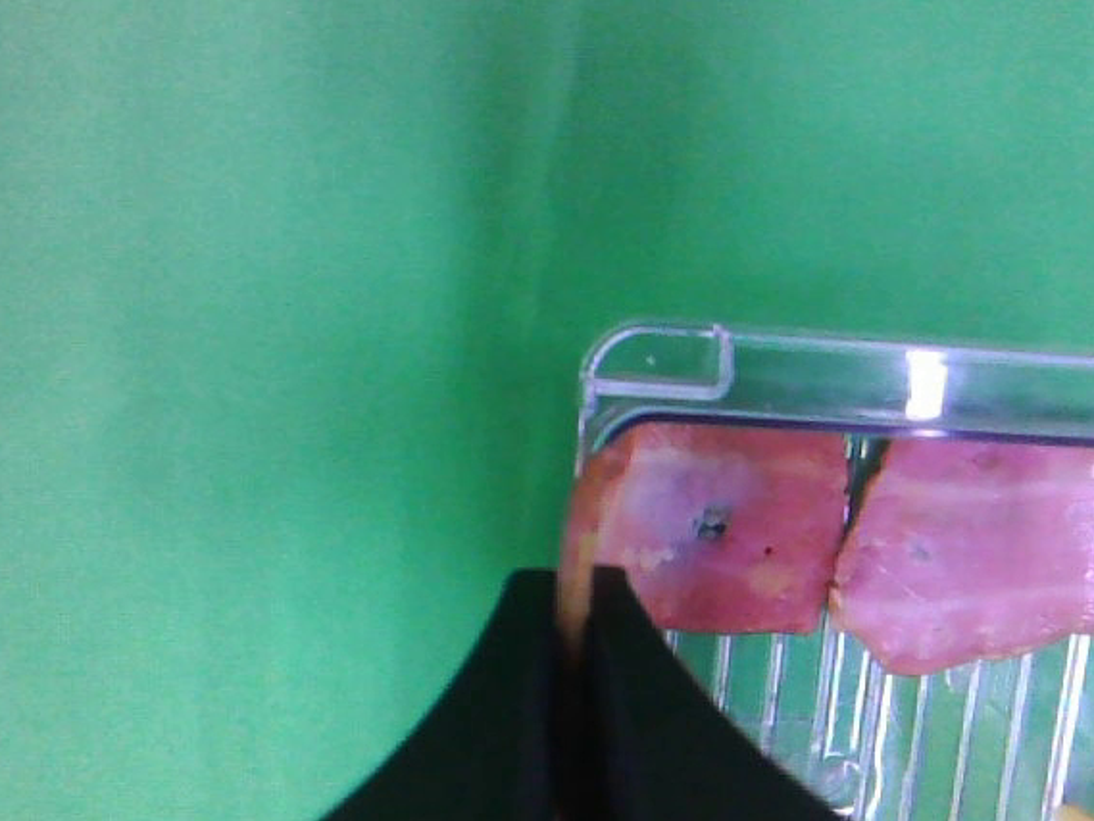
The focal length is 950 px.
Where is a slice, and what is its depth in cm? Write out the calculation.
Pixel: (989, 548)
Opposite edges: (1005, 445), (1005, 654)
Size in the image = 654 - 445 = 209 px
Physical size ~ 4.3 cm
Depth = focal length * physical size / size in the image = 950 * 4.3 / 209 = 19.5 cm
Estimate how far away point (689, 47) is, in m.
0.18
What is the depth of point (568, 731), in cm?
10.5
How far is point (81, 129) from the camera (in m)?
0.17
